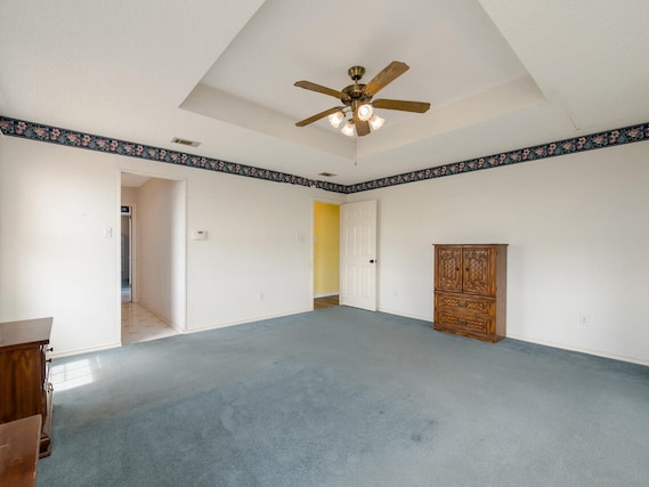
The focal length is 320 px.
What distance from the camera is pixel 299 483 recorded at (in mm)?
1629

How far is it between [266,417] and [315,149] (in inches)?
119

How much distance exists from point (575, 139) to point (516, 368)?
2.69m

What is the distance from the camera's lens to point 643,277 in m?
3.42

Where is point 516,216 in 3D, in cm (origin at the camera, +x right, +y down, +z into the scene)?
(250, -36, 427)

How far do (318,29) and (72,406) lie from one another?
10.8ft

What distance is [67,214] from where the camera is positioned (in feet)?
10.9

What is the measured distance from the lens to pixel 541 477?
68.4 inches

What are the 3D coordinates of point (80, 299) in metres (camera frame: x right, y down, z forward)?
(-2.72, 0.62, 3.39)

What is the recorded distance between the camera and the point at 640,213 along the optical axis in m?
3.44

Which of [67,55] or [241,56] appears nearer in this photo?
[67,55]

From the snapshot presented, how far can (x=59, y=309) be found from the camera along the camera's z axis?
3.26m

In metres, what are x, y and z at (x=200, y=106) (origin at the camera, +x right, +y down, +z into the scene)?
(-1.18, -1.29, 2.92)

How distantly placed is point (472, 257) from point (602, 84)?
2239mm

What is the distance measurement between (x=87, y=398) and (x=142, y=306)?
13.3ft

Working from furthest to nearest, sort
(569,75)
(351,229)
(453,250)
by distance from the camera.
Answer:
(351,229) > (453,250) > (569,75)

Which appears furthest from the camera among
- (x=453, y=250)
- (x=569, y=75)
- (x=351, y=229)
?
(x=351, y=229)

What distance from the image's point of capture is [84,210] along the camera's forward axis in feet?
11.2

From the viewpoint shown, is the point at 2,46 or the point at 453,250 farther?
the point at 453,250

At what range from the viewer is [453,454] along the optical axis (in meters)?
1.90

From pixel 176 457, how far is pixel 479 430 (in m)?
1.92

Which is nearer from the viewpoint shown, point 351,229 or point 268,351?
point 268,351

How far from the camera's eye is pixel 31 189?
312cm
